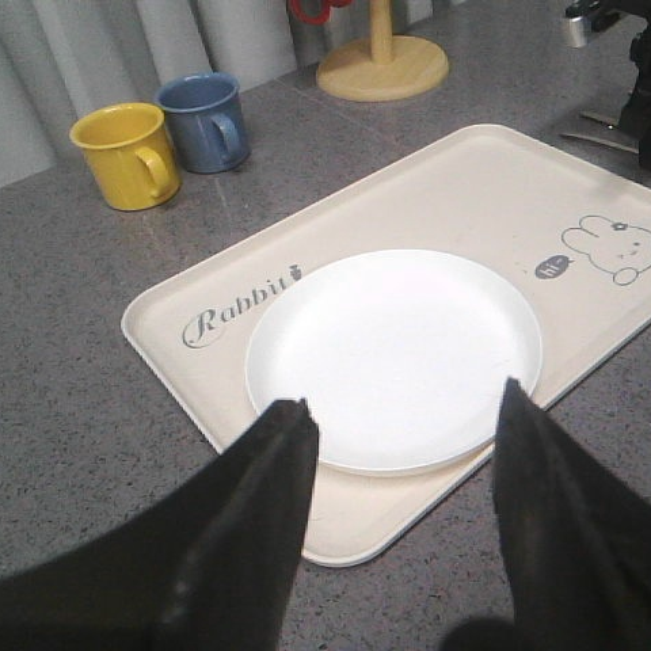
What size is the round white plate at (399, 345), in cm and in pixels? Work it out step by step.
Real size ≈ 17.8 cm
Edge pixels: (247, 362), (540, 362)
Size in pixels = 540 − 247 = 293 px
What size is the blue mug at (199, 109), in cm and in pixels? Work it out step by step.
Real size ≈ 9.2 cm
Edge pixels: (193, 75), (211, 173)
Size in pixels = √((211 − 193)² + (173 − 75)²) = 100 px
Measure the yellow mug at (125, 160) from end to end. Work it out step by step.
Real size ≈ 9.2 cm
Edge pixels: (112, 106), (138, 209)
Size in pixels = √((138 − 112)² + (209 − 106)²) = 106 px
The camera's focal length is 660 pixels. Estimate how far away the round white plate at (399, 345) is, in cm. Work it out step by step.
Depth = focal length × real size / size in pixels = 660 × 17.8 / 293 = 40.1 cm
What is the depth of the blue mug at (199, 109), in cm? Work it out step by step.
Depth = focal length × real size / size in pixels = 660 × 9.2 / 100 = 60.7 cm
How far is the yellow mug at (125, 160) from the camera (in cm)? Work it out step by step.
Depth = focal length × real size / size in pixels = 660 × 9.2 / 106 = 57.3 cm
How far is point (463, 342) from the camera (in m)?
0.428
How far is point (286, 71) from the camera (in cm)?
77.3
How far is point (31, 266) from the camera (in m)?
0.534
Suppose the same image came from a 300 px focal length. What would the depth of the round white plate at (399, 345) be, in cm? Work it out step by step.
Depth = focal length × real size / size in pixels = 300 × 17.8 / 293 = 18.2 cm
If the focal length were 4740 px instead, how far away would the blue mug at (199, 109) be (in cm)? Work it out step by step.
Depth = focal length × real size / size in pixels = 4740 × 9.2 / 100 = 436.1 cm
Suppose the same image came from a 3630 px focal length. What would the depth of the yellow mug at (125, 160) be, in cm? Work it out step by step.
Depth = focal length × real size / size in pixels = 3630 × 9.2 / 106 = 315.1 cm
